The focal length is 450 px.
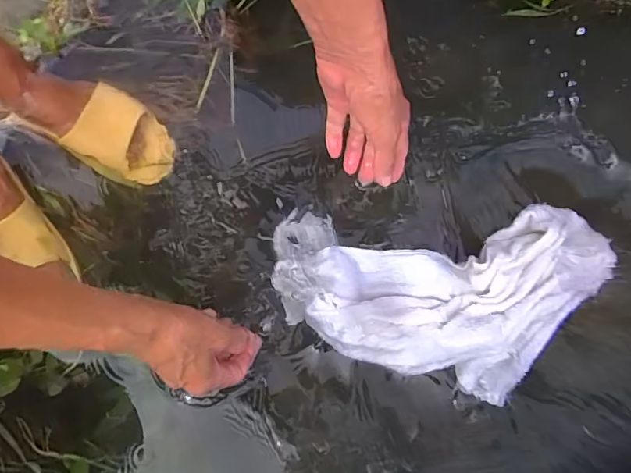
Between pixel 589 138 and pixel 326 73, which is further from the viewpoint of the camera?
pixel 589 138

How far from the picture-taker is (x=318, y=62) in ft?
1.098

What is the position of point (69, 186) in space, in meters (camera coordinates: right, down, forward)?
(-0.275, -0.056, 0.504)

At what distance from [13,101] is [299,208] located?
1.139ft

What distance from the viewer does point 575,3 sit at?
0.494m

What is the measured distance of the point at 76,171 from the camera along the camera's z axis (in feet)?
1.669

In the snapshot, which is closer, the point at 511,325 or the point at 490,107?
the point at 511,325

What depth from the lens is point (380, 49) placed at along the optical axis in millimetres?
310

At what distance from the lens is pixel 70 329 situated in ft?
0.865

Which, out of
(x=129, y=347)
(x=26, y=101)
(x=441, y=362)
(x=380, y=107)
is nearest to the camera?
(x=129, y=347)

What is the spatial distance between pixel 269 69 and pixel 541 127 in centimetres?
33.5

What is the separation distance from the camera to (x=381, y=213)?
1.475ft

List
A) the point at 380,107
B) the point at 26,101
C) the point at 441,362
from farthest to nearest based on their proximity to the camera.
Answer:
1. the point at 26,101
2. the point at 441,362
3. the point at 380,107

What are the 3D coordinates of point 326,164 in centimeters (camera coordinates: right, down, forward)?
(1.1, -7.5, 46.3)

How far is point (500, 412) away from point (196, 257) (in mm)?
318

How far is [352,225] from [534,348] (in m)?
0.208

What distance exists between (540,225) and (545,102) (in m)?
0.131

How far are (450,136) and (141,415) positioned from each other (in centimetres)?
41.1

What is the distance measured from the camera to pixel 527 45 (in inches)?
19.06

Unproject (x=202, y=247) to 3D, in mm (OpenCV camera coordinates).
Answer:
(-112, 10, 446)

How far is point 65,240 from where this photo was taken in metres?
0.493

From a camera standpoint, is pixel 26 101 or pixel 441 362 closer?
pixel 441 362

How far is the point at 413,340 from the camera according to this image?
0.418 meters
